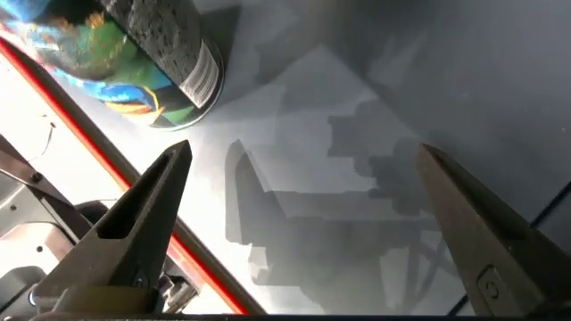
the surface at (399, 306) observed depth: 0.167 metres.
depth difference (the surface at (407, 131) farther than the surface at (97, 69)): 0.093 metres.
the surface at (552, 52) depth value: 0.192 metres.
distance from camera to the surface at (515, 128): 0.185 metres.
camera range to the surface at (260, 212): 0.173 metres.
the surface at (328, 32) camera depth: 0.190 metres.
